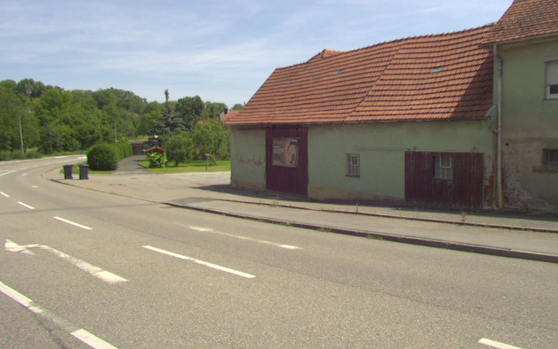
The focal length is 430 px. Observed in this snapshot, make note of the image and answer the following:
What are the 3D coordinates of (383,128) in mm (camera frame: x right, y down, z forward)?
(4084, -1741, 16748)

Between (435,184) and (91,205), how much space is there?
42.5 ft

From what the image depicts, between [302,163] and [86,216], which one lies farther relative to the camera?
[302,163]

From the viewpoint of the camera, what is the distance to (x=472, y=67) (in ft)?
52.0

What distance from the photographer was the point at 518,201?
13048 mm

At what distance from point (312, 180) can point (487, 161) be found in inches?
348

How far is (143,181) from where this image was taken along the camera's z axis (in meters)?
38.0

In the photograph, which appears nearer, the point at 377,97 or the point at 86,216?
the point at 86,216

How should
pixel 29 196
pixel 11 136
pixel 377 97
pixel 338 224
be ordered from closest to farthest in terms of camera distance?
1. pixel 338 224
2. pixel 377 97
3. pixel 29 196
4. pixel 11 136

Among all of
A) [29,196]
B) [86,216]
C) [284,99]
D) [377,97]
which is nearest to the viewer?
[86,216]

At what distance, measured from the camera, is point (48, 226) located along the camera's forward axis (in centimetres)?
1152

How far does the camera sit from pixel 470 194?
1395cm

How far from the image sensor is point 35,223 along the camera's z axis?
1189 centimetres

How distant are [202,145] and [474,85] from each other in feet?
147

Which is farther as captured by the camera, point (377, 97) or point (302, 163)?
point (302, 163)

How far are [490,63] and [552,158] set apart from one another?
180 inches

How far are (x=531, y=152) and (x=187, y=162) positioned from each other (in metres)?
41.5

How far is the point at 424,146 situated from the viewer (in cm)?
1528

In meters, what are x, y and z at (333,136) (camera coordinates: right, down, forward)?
(2.43, -1.64, 19.11)

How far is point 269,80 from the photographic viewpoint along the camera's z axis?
29.4 meters

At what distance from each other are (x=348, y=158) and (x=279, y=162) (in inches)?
202

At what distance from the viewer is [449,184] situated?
14.5 metres

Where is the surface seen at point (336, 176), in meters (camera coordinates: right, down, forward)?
(2.56, 0.07, 19.13)
